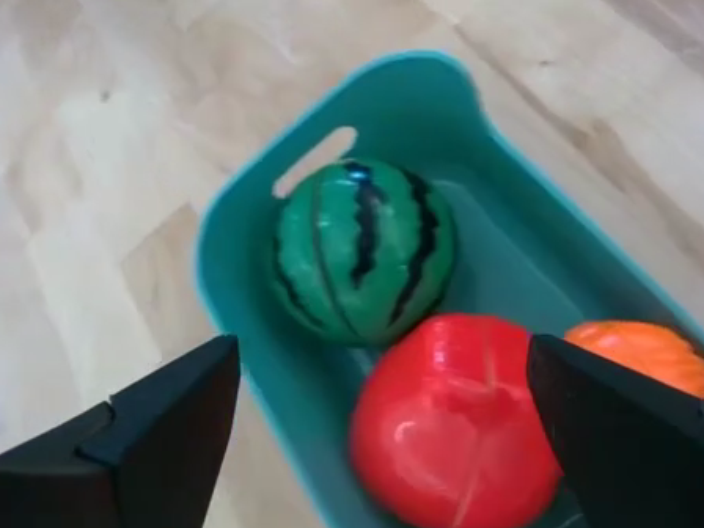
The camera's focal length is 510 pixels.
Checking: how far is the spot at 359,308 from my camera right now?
Estimated at 14.0 centimetres.

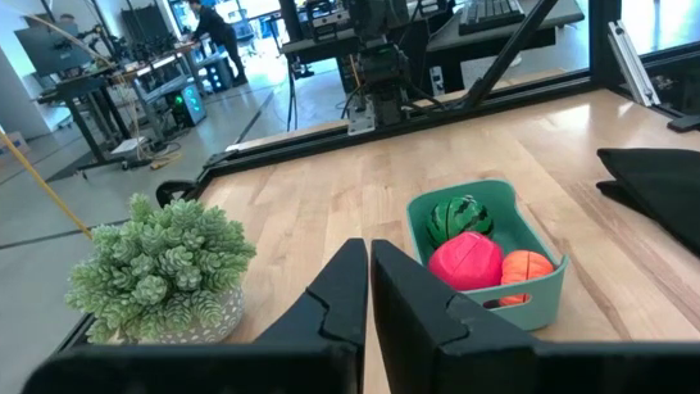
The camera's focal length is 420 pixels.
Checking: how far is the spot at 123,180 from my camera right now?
Estimated at 353.0 centimetres.

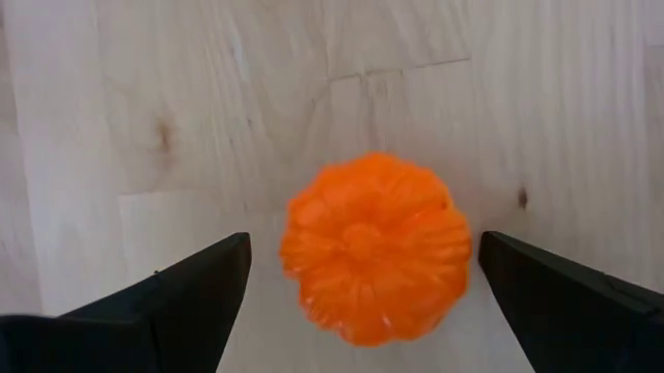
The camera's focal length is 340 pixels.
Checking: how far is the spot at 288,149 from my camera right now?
Estimated at 13.3 centimetres.

